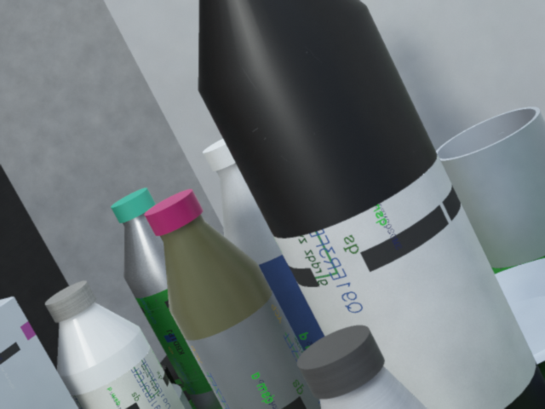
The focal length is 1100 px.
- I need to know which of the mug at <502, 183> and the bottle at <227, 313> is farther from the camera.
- The mug.
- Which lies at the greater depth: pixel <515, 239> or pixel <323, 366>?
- Pixel <515, 239>.
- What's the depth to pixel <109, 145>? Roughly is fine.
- ~3.91 m.
